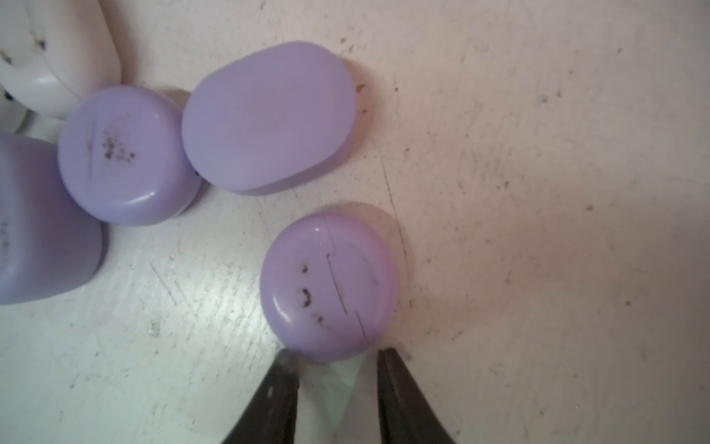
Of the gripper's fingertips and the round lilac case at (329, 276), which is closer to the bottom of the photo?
The gripper's fingertips
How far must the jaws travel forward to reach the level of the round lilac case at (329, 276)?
Approx. 0.2 inches
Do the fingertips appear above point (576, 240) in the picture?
No
